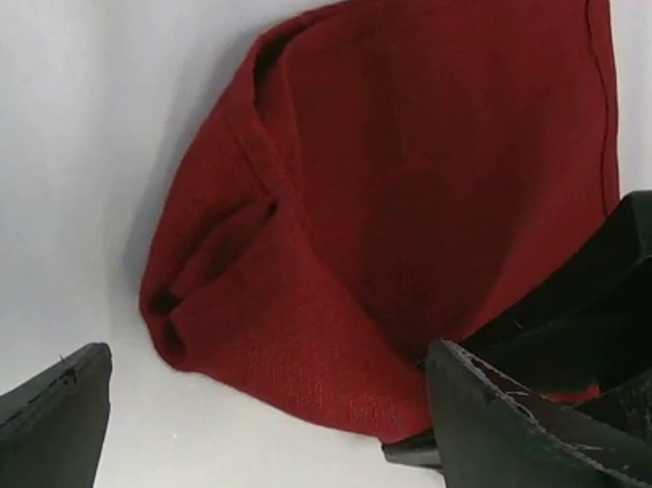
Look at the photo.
### The gripper tips — how far from the napkin near (399, 198)?
It's 11.0 cm.

